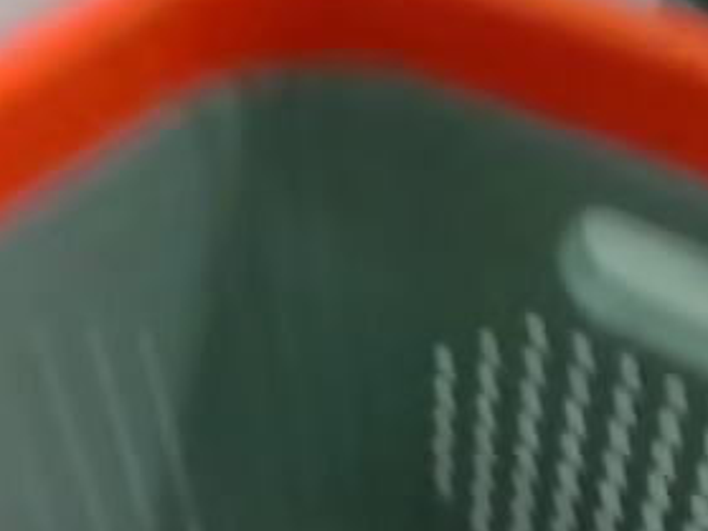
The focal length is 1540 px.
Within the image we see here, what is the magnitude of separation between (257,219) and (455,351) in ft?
0.172

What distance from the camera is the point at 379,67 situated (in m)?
0.281

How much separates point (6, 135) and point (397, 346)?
10.7 centimetres

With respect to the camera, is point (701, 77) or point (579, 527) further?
point (579, 527)

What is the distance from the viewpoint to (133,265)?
0.292 meters

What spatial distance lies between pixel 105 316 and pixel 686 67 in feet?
0.385

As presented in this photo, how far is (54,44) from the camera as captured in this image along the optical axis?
0.255 meters

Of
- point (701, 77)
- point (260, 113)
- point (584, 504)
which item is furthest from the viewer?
point (584, 504)

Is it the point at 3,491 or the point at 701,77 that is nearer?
the point at 701,77

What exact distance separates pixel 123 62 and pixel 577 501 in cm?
14.2

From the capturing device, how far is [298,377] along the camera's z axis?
1.106 ft

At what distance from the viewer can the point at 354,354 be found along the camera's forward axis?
0.333 meters

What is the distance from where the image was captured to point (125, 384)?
30.8 cm

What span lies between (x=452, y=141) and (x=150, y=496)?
0.350ft

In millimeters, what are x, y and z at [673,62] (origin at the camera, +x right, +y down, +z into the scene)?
(52, -33, 249)

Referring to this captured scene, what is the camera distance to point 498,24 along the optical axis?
26.3 cm

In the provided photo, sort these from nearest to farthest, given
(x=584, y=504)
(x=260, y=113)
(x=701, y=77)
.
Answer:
(x=701, y=77) → (x=260, y=113) → (x=584, y=504)

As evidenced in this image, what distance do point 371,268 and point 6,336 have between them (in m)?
0.076

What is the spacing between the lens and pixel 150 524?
339 millimetres

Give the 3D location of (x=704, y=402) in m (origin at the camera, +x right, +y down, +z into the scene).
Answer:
(0.068, 0.027, 0.295)

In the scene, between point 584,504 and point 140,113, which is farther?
point 584,504

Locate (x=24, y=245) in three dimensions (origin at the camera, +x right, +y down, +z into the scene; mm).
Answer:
(-56, -3, 268)

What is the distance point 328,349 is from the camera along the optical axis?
0.333m
